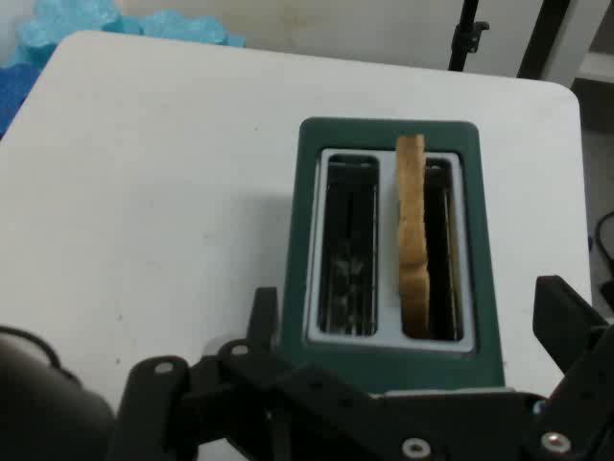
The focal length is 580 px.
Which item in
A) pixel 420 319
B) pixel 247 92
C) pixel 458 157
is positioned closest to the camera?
pixel 420 319

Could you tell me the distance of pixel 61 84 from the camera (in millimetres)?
667

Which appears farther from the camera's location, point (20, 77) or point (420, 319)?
point (20, 77)

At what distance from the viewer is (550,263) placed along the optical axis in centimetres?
53.0

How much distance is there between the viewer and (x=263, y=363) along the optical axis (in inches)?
5.06

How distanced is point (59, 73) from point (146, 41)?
106mm

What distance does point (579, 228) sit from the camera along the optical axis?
1.799 feet

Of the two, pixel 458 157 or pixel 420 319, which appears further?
pixel 458 157

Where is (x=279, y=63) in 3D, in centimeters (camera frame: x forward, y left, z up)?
(67.6, 3.2, 19.3)

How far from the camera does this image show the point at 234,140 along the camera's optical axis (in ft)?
2.024

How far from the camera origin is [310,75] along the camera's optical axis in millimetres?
664

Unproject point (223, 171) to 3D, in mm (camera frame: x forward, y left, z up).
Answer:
(595, 87, 60)

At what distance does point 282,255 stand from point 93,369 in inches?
7.41

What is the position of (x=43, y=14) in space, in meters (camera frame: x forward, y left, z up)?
(1.080, 0.487, 0.397)

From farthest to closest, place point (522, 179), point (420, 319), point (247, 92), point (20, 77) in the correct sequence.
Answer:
point (20, 77), point (247, 92), point (522, 179), point (420, 319)

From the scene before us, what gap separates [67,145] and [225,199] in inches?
7.34

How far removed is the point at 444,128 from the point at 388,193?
0.070 meters

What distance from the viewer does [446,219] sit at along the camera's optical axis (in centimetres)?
38.5

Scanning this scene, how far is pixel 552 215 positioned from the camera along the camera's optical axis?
0.556 m

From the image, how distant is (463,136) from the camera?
0.404 meters

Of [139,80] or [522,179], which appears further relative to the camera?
[139,80]

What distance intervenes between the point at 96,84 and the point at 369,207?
395 millimetres

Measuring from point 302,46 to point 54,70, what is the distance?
0.535 m
